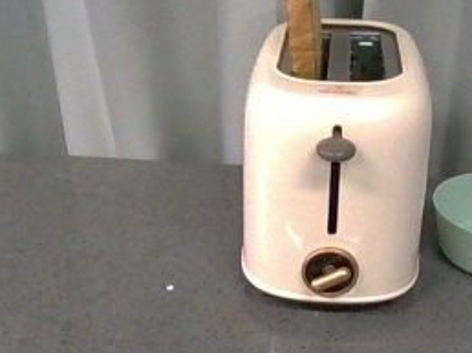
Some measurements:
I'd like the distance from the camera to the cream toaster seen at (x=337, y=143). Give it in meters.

Estimated at 0.452 m.

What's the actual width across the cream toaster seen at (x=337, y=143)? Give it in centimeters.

Looks like 12.4 cm.

